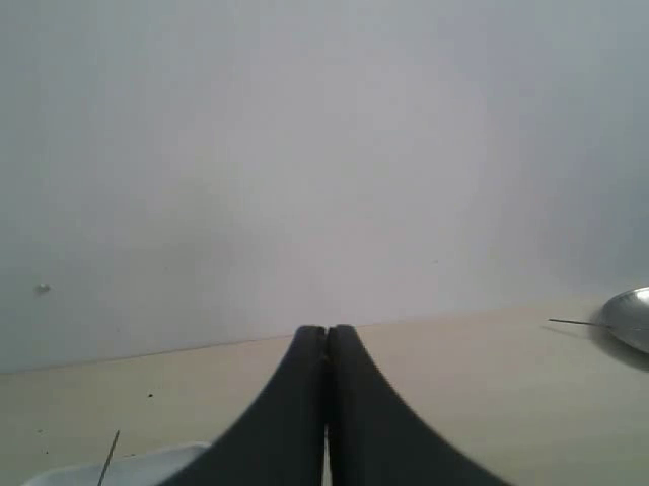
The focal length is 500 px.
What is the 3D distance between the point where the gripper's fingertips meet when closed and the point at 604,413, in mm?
421

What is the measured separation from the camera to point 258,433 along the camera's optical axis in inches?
2.88

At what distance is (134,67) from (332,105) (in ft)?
0.780

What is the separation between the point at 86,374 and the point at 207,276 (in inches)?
7.93

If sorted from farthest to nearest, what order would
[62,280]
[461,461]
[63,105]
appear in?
1. [62,280]
2. [63,105]
3. [461,461]

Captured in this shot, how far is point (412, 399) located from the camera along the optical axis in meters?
0.510

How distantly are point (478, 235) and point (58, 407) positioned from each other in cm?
57.0

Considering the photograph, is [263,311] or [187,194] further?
[263,311]

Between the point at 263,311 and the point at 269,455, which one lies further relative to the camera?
the point at 263,311

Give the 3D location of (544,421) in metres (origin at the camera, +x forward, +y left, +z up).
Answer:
(0.440, -0.192, -0.172)

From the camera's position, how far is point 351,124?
2.070 feet

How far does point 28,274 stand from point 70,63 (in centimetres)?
27.8

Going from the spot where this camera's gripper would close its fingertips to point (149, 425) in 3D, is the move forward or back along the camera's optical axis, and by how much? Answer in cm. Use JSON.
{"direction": "forward", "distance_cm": 41.0}

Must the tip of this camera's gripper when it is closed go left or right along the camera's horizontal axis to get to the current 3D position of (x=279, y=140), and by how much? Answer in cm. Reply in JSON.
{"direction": "left", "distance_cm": 5.7}

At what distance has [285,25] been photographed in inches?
23.26

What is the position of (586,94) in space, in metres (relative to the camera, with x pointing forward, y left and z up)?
(0.644, -0.336, 0.167)

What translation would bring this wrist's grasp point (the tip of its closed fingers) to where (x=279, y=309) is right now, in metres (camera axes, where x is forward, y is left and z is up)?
(0.578, 0.063, -0.084)

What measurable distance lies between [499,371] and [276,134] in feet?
1.233

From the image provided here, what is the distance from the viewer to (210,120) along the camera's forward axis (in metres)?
0.616

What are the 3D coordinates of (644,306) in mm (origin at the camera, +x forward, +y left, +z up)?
(657, -419, -106)

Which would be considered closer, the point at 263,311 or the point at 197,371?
the point at 197,371

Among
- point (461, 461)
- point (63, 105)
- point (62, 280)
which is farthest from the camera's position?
point (62, 280)

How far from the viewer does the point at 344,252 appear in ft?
2.234

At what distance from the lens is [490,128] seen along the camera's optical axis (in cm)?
64.6

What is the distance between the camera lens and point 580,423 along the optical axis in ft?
1.411

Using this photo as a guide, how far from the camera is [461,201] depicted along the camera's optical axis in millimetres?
673

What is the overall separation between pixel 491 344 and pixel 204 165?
16.11 inches
